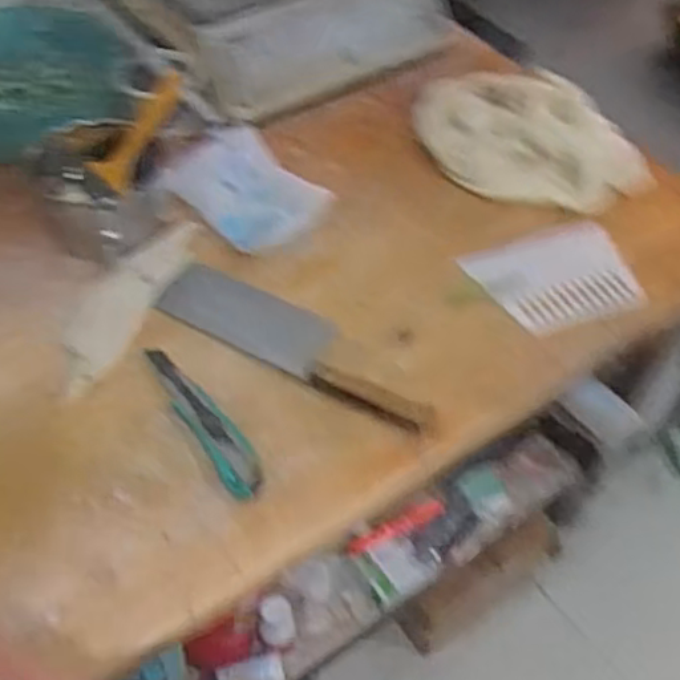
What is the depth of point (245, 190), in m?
0.859
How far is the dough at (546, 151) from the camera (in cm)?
93.0
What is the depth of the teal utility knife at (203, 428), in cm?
71.9
